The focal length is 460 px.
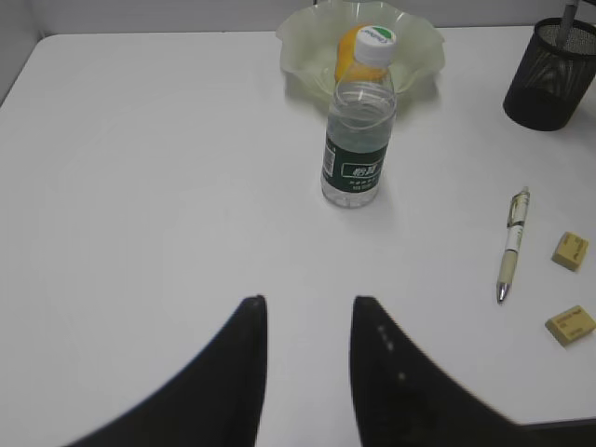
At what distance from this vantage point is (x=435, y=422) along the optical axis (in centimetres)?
6.6

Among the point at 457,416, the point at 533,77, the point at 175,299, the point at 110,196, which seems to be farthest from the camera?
the point at 533,77

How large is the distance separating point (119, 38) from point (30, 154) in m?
0.248

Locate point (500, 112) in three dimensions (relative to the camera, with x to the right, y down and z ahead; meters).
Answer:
(0.248, -0.116, 0.566)

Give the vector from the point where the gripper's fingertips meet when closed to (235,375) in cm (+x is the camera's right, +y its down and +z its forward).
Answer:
(-1.4, -0.6, -3.9)

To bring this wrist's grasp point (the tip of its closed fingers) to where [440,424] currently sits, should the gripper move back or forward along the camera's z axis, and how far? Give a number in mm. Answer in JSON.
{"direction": "back", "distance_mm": 54}

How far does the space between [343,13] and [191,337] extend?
0.479 meters

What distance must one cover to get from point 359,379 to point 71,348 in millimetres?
317

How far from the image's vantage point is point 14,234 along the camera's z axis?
42.2cm

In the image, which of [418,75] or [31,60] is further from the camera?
[31,60]

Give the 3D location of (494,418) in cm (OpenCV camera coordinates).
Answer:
(2.9, 3.1, 6.8)

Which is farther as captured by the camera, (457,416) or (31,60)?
(31,60)

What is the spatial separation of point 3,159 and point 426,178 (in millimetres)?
445

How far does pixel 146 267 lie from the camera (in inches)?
15.78

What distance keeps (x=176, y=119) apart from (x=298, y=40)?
0.191 m

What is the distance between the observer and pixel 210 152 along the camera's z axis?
0.503 metres

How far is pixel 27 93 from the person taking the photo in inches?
22.22

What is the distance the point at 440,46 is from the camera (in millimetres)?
564

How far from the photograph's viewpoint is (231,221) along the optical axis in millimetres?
438

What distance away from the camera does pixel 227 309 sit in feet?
1.232

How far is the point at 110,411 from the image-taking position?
0.322 meters

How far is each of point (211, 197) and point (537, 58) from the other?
384 mm

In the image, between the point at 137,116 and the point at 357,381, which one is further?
the point at 137,116

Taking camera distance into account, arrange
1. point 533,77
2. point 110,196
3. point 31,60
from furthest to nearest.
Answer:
point 31,60, point 533,77, point 110,196

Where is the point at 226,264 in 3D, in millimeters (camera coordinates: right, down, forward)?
(-63, 51, 404)

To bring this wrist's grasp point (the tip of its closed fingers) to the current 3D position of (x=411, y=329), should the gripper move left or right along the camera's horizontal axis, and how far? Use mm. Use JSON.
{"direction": "right", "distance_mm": 88}

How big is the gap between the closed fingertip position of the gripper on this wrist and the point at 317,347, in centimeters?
24.7
